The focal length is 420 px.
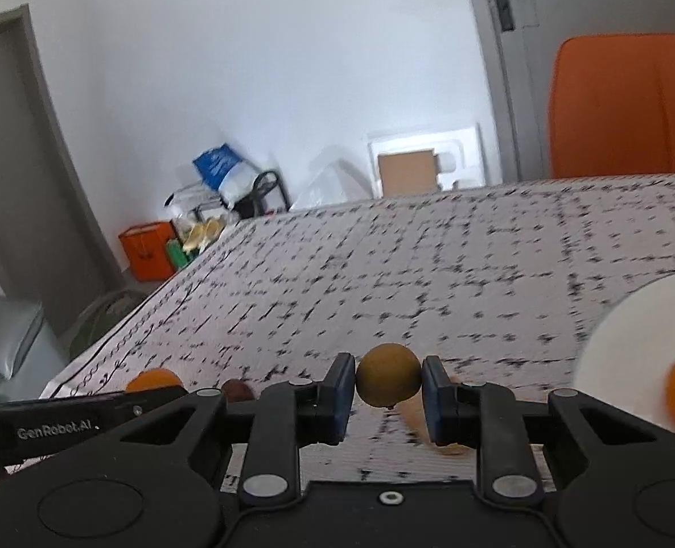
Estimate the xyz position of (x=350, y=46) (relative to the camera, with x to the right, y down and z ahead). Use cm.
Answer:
(3.2, -92.0, 154.8)

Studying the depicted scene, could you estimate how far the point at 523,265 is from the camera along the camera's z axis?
30.4 cm

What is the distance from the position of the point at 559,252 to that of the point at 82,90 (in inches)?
109.04

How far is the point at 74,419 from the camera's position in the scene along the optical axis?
5.60 inches

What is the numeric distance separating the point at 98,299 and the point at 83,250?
0.339 metres

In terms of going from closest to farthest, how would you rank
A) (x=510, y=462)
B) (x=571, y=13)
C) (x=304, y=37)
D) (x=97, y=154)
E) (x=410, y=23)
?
(x=510, y=462)
(x=571, y=13)
(x=410, y=23)
(x=304, y=37)
(x=97, y=154)

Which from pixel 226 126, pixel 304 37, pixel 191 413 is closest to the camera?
pixel 191 413

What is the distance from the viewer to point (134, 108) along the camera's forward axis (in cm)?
207.2

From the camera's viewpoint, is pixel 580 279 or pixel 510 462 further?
pixel 580 279

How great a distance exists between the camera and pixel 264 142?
193.8cm

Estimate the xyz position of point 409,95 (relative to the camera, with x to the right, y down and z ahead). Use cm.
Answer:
(27.5, -71.4, 157.8)

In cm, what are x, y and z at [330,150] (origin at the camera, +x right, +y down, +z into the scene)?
(-3.6, -54.6, 184.0)

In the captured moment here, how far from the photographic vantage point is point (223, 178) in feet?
6.127

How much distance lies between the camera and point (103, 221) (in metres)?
2.511

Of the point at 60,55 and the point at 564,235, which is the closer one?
the point at 564,235

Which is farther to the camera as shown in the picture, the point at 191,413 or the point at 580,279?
the point at 580,279

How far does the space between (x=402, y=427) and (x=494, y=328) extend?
9.0 centimetres

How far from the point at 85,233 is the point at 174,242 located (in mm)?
793

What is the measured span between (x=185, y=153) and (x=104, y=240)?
0.919 meters

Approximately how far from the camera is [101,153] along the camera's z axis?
2.326 m

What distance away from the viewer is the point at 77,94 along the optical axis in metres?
2.146

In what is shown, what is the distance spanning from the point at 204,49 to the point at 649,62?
6.106 ft

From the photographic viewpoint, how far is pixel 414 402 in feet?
0.720
